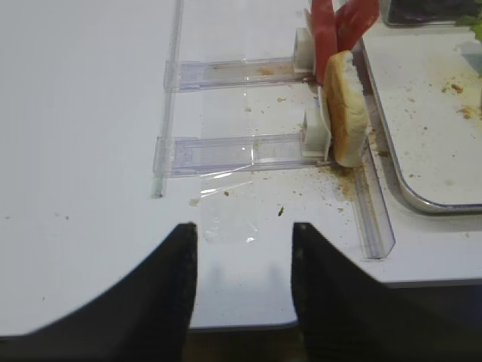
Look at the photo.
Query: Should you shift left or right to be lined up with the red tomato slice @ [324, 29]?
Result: right
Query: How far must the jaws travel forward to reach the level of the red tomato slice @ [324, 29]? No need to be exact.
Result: 233 millimetres
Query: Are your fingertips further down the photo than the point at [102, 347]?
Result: no
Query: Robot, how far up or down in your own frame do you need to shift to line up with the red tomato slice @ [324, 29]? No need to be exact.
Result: 61 millimetres up
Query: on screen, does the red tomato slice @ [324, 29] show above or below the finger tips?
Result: above
